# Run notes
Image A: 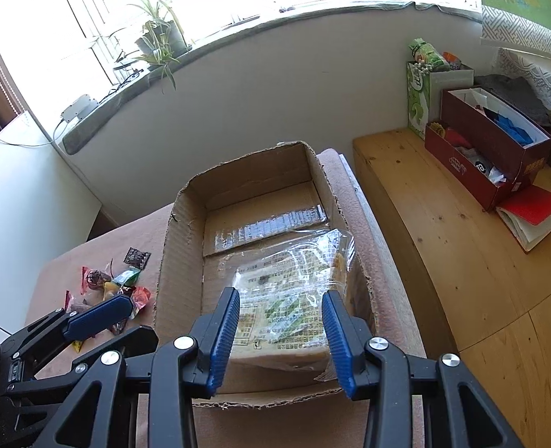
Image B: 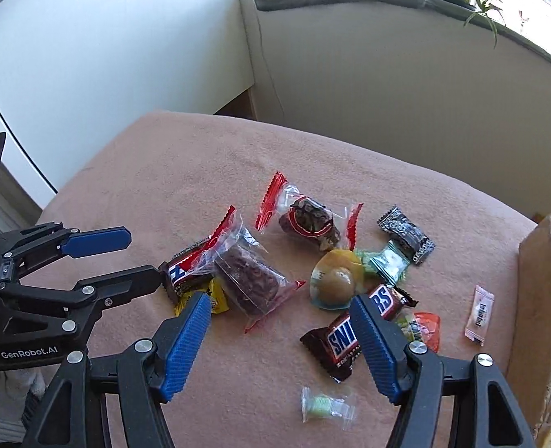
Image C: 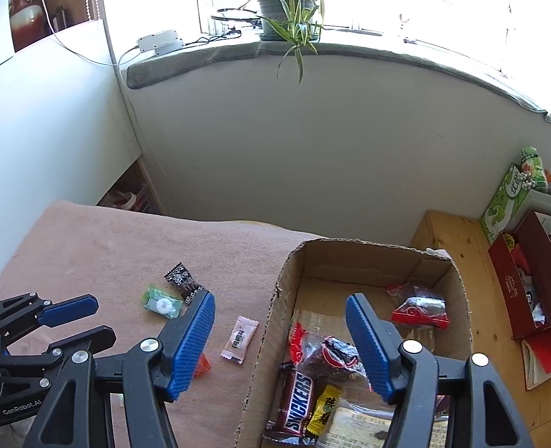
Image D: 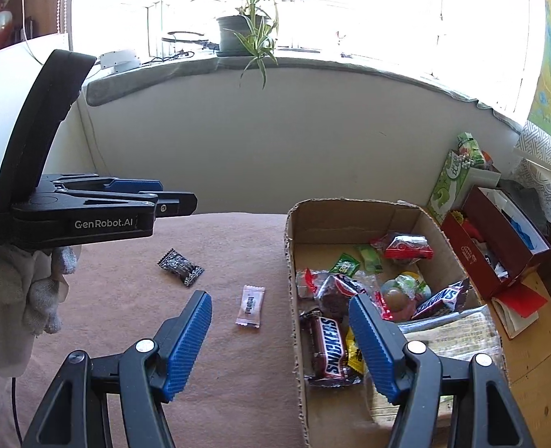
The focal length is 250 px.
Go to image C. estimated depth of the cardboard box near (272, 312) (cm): 18.8
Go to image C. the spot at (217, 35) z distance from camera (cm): 99.3
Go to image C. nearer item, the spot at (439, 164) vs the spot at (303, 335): spot at (303, 335)
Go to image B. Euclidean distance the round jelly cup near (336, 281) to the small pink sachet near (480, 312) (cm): 12.5
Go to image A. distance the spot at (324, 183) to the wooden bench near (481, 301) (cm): 41.8
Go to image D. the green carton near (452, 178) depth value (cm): 66.3
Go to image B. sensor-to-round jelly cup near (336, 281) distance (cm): 16.5
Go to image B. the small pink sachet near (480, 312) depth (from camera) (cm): 13.9
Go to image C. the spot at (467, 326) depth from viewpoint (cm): 15.6
